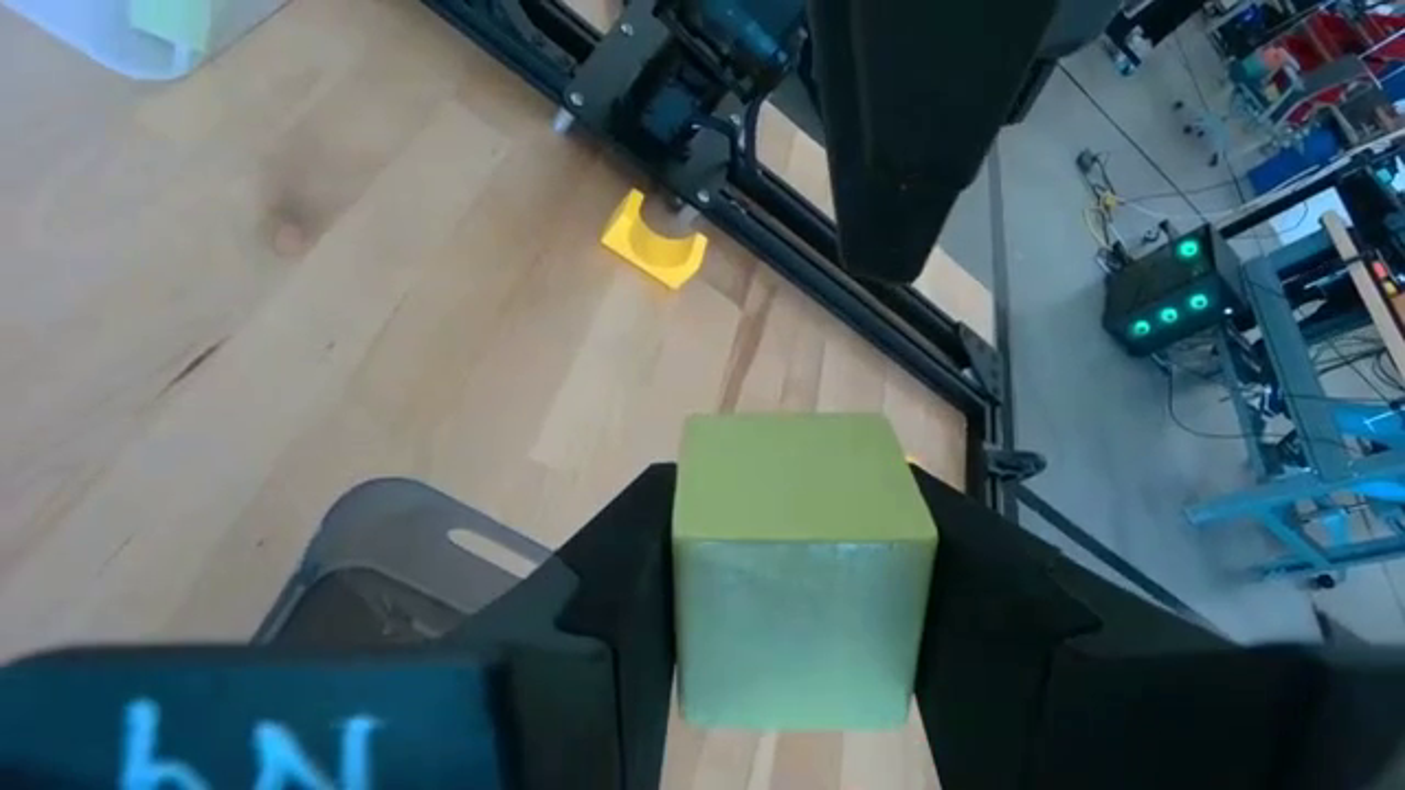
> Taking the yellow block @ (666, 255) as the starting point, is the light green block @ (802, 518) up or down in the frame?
Down.
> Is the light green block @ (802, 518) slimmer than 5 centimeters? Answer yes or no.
Yes.
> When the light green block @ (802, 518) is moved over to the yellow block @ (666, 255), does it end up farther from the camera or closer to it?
Farther.
